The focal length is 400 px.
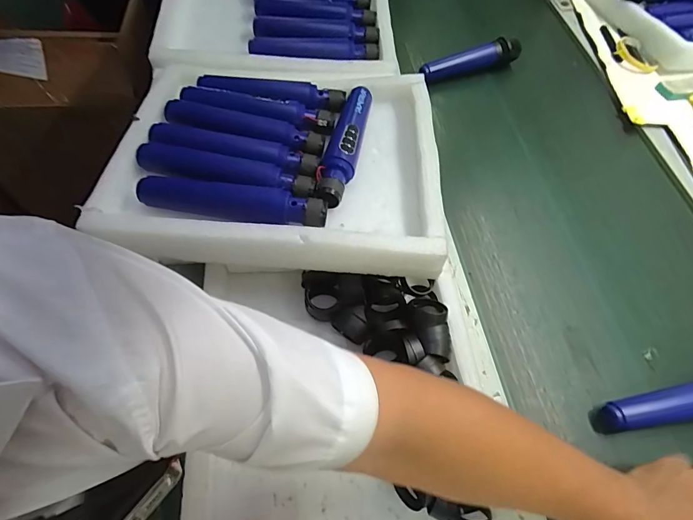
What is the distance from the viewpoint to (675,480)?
14.09 inches

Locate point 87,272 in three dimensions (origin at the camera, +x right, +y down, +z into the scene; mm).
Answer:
(-116, 5, 179)

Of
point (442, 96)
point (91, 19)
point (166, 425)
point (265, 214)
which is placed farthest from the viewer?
point (91, 19)

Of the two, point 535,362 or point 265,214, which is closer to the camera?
point 265,214

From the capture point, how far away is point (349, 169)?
1.476ft

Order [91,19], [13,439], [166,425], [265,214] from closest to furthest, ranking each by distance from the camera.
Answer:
[13,439] → [166,425] → [265,214] → [91,19]

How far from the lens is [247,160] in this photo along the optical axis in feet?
1.423

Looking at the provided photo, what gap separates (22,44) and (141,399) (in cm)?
90.2

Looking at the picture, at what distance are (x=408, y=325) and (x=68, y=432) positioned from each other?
0.318 m

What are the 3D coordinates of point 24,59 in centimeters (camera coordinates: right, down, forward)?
(-61.8, -38.4, 77.0)

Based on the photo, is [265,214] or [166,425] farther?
[265,214]

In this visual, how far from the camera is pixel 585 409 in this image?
0.462 meters

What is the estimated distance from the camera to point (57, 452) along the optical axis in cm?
17.4

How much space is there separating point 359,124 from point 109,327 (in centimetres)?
38.3

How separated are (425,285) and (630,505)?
0.873 ft

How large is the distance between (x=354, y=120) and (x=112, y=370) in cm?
39.1

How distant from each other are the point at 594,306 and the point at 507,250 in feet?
0.421

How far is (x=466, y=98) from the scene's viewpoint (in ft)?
2.339

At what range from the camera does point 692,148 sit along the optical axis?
0.661 metres

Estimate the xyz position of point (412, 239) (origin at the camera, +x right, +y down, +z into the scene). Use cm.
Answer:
(6.4, -2.0, 39.0)

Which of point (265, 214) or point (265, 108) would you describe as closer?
point (265, 214)

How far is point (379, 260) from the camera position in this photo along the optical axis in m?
0.394

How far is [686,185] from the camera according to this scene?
2.034 feet
